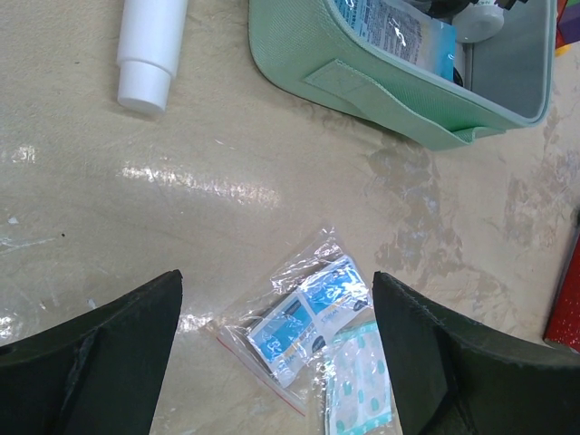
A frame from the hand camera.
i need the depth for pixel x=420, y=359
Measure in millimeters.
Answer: 94 millimeters.
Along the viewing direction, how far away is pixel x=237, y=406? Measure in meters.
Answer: 0.242 meters.
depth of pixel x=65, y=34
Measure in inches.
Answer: 7.5 inches.
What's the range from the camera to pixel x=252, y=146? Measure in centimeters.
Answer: 24.8 centimeters.
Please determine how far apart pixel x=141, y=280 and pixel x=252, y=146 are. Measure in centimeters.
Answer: 11.4 centimeters.
